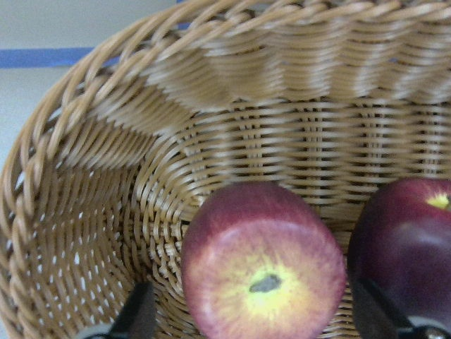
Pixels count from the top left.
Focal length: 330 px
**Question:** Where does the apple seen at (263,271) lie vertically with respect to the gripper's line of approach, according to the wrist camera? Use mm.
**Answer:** Approximately 21 mm up.

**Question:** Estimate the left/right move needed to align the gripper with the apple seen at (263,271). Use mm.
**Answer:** It's 3 mm right.

